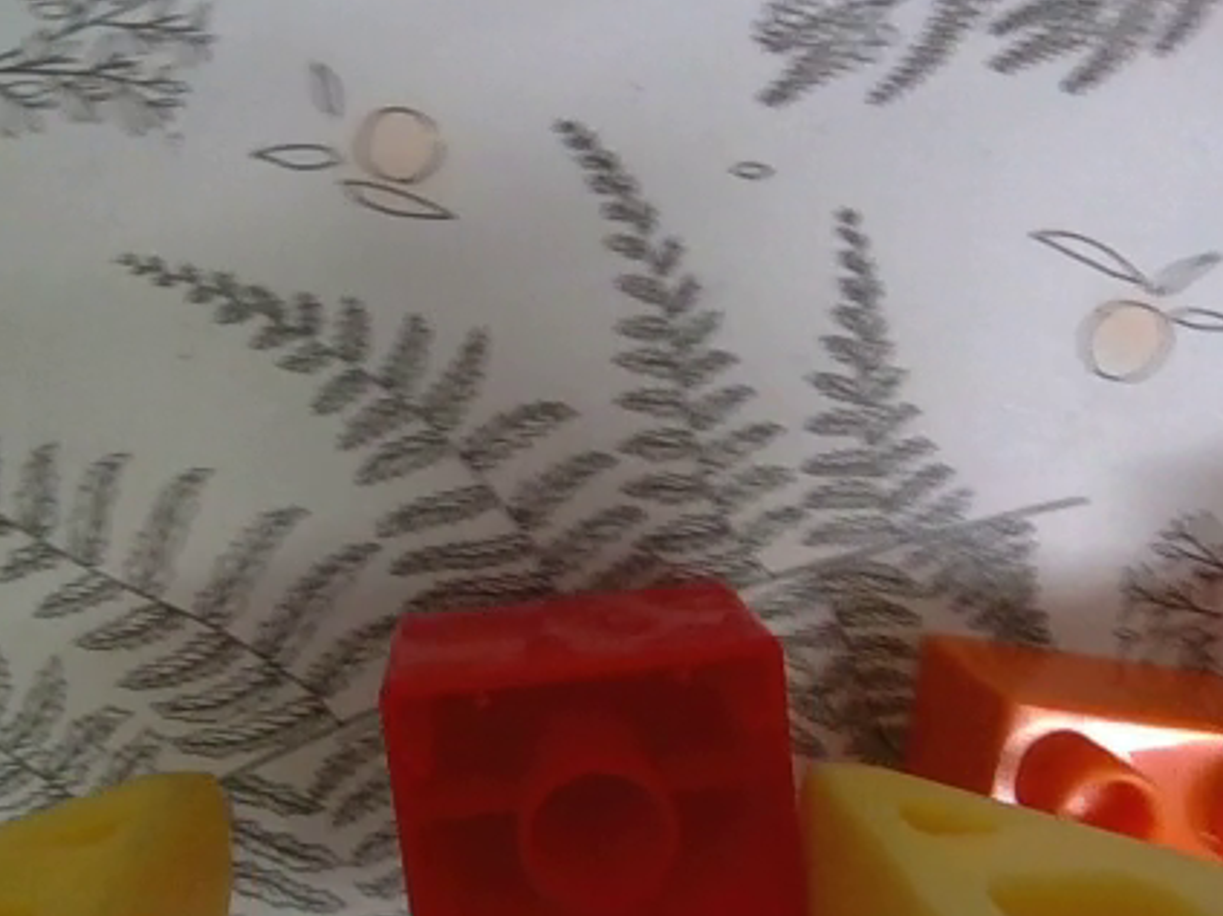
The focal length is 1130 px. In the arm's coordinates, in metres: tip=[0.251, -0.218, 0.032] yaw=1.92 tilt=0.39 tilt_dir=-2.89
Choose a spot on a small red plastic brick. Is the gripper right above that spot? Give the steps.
Small red plastic brick: at (597, 822)
Going straight down, the gripper lands at: (514, 818)
Gap right in the picture ≈ 0.006 m
Gap up in the picture ≈ 0.002 m
Picture right, in the arm's axes = (cos(yaw), sin(yaw)) = (cos(1.92), sin(1.92)) = (-0.342, 0.940)
Picture up, in the arm's axes = (-sin(yaw), cos(yaw)) = (-0.940, -0.342)
Move = gap right × picture right + gap up × picture up = 0.006 × (-0.342, 0.940) + 0.002 × (-0.940, -0.342) = (-0.004, 0.005) m
Target = tip + move = (0.251, -0.218) + (-0.004, 0.005) = (0.247, -0.213) m
Distance to move = √((-0.004)² + 0.005²) = 0.006 m
Lined up (within 0.02 m)? 0.006 < 0.02, so yes
